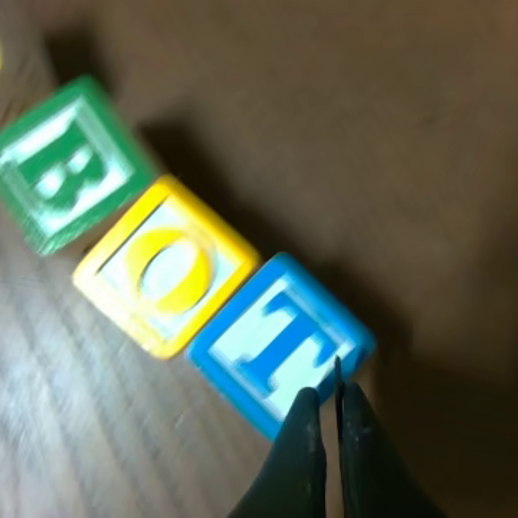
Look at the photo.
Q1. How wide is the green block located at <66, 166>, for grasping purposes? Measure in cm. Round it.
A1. roughly 3 cm

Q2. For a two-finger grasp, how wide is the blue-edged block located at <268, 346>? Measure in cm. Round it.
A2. roughly 3 cm

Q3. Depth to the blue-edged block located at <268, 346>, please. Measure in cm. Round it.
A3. roughly 10 cm

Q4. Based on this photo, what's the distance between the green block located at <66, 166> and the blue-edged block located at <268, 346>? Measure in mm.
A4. roughly 60 mm

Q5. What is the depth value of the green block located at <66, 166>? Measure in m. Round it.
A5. roughly 0.10 m

